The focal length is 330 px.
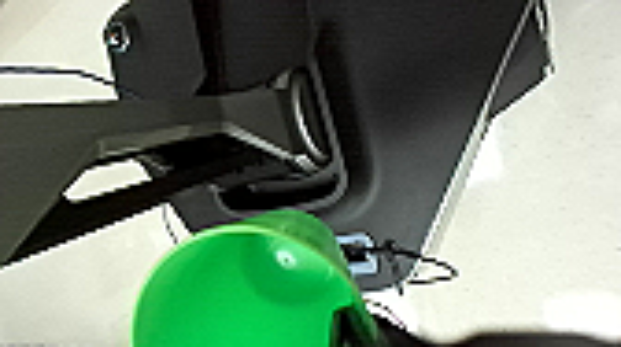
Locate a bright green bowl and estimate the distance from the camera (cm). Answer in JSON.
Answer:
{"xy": [245, 300], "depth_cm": 17.4}

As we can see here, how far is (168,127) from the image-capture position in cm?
23.3

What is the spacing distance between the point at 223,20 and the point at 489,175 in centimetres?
55.6

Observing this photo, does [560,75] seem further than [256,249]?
Yes

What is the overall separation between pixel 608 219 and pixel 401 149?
468 mm

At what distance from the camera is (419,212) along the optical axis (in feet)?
1.271

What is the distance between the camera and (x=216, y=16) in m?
0.550

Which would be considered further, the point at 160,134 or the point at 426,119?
the point at 426,119

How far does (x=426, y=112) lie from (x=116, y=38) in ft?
1.778

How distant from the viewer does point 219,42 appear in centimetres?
54.8

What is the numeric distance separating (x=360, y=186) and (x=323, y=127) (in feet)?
0.280

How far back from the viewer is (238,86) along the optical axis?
1.752 feet

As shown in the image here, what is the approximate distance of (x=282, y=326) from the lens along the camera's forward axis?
17.4cm

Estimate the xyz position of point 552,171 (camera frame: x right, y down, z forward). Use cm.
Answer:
(43.5, -0.3, 59.8)

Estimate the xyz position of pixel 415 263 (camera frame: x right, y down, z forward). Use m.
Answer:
(0.125, 0.107, 0.395)

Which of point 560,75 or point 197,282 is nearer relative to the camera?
point 197,282

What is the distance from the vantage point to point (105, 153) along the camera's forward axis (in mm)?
193

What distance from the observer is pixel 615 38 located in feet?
1.714
